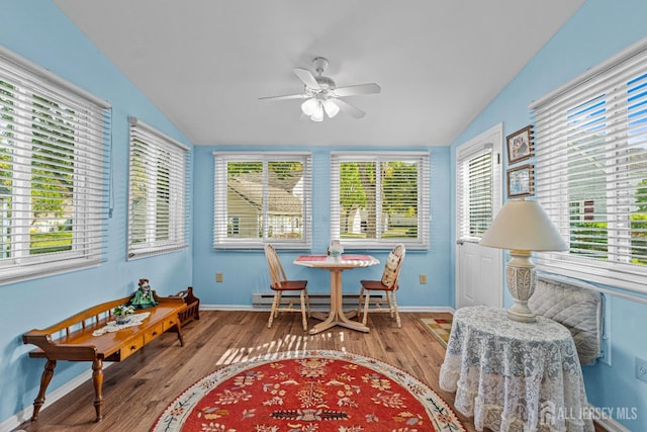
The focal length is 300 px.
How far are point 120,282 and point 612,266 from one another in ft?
12.1

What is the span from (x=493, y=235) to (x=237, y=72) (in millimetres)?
2453

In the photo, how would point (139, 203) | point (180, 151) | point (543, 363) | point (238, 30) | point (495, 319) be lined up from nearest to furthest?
point (543, 363), point (495, 319), point (238, 30), point (139, 203), point (180, 151)

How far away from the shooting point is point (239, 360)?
257 cm

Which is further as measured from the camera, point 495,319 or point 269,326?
point 269,326

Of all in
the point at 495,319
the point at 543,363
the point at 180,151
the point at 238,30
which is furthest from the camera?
the point at 180,151

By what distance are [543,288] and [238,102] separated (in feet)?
10.4

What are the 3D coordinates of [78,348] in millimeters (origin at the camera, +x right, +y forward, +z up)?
(-1476, 1810, -797)

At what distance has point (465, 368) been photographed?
69.7 inches

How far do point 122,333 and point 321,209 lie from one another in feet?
8.32

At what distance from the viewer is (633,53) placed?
1.64 m

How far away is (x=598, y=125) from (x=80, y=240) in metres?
3.73

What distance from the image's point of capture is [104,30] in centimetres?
224

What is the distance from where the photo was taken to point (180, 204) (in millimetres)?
3775

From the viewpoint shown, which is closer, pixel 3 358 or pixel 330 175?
pixel 3 358

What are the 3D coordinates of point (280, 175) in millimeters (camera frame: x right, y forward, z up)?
(-588, 4113, 553)

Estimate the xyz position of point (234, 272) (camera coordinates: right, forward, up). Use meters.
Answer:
(-1.20, 4.02, -0.76)

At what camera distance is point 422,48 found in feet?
7.84

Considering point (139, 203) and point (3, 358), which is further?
point (139, 203)

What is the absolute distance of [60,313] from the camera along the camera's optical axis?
2080 millimetres

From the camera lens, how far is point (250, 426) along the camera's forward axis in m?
1.75

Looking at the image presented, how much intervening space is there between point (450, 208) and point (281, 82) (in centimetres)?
268

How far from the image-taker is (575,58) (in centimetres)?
204
